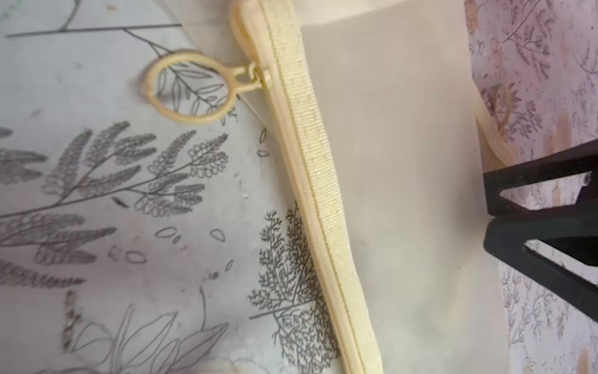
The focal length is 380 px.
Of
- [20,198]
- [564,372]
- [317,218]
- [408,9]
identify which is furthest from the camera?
[564,372]

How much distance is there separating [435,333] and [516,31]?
8.05 inches

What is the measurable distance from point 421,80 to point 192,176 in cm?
12.2

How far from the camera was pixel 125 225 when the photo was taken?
9.8cm

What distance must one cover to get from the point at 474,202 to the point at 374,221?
3.48 inches

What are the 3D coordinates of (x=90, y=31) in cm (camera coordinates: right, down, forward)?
(-5.2, -3.6, 9.5)

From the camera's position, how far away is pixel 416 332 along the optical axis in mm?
172

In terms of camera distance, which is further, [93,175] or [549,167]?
[549,167]

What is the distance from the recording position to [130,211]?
9.9 centimetres

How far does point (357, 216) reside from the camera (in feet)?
0.497

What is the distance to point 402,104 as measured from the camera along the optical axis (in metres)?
0.170

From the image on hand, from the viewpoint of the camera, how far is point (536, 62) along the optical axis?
290 millimetres

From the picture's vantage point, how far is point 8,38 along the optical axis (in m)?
0.084

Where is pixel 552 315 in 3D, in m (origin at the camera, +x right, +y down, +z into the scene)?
(0.198, 0.095, 0.296)

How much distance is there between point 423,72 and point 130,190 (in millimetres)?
144

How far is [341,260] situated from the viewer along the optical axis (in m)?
0.134

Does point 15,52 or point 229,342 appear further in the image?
point 229,342

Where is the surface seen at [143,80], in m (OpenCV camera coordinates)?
(-0.042, -0.027, 0.103)

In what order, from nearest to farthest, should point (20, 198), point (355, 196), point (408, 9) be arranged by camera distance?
point (20, 198), point (355, 196), point (408, 9)

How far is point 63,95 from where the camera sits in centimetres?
9.1

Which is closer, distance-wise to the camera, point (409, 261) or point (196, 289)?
point (196, 289)

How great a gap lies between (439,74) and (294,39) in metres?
0.104

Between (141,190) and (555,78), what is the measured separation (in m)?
0.342
